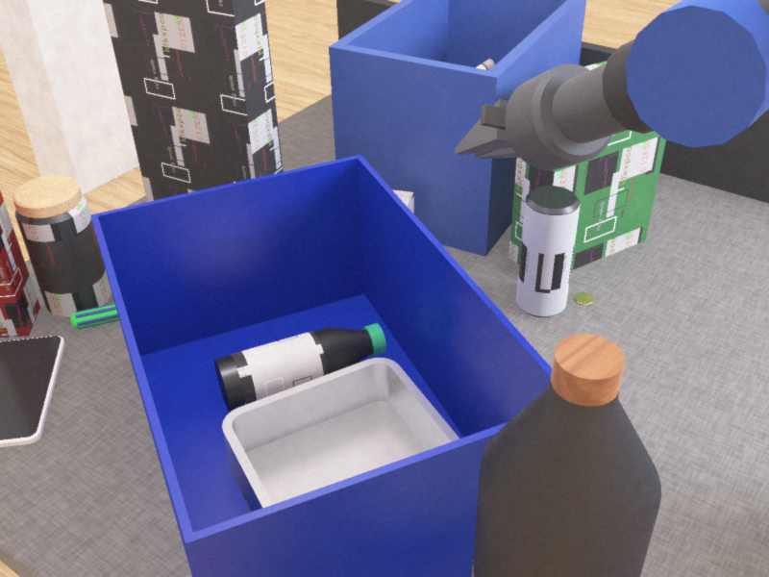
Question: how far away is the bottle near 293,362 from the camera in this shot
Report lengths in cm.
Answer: Around 76.0 cm.

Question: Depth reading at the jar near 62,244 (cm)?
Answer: Around 83.3 cm.

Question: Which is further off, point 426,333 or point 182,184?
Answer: Point 182,184.

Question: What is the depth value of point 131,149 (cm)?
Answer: Around 269.8 cm.

